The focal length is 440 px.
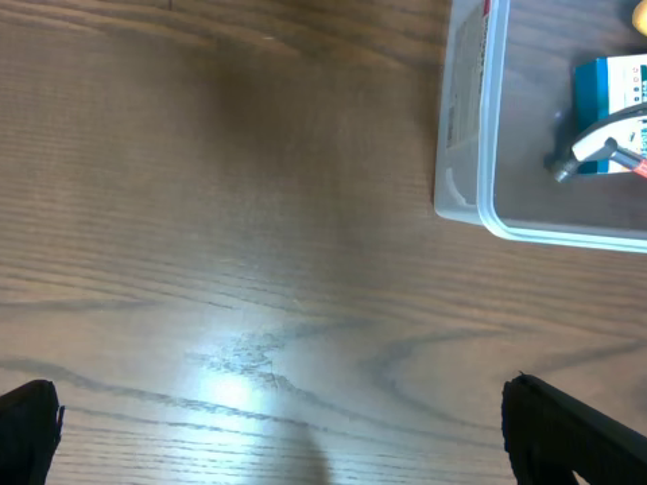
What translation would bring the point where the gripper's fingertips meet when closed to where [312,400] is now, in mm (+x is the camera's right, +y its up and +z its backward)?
(0, -82, -226)

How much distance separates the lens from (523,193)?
331 mm

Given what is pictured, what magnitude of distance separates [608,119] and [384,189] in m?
0.153

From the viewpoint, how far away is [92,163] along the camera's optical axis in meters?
0.292

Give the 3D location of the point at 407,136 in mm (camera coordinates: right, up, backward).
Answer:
(59, 76, -319)

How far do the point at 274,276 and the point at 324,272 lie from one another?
0.118 feet

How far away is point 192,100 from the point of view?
29.9 cm

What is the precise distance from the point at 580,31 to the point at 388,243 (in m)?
0.207

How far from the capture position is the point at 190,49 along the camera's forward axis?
297 mm

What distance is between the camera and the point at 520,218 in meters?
0.332

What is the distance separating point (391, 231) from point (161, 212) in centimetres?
16.5

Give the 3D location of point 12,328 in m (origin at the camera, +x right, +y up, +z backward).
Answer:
(-0.220, -0.061, -0.291)

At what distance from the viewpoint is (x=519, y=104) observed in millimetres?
327

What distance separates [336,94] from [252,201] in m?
0.096

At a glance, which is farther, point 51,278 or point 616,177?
point 616,177

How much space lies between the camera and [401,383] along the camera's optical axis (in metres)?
0.328

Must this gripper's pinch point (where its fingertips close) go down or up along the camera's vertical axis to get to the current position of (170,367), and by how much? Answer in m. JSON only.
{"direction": "down", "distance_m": 0.056}

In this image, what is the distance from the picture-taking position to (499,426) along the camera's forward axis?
340 millimetres

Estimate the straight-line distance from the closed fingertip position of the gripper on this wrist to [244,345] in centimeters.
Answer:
22.6

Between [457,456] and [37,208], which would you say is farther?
[457,456]

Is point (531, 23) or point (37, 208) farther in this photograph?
point (531, 23)

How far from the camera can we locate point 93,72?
28.9 cm

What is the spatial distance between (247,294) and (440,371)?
0.154m

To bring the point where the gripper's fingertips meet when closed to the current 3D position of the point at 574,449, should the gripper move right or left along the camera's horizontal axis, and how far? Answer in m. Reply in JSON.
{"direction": "right", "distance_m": 0.050}

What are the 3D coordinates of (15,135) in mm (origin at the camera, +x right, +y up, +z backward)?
(-213, 74, -284)
